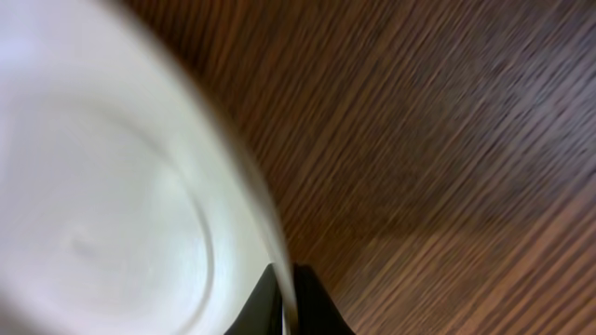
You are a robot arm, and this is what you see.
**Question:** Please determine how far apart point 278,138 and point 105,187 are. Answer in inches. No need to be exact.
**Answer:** about 3 inches

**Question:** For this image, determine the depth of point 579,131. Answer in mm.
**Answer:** about 90 millimetres

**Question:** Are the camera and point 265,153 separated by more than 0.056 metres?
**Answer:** yes

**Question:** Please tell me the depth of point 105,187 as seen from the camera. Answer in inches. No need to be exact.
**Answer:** about 5 inches

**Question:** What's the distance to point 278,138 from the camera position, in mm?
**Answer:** about 104 millimetres

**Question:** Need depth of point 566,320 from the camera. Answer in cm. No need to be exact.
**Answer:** about 10 centimetres

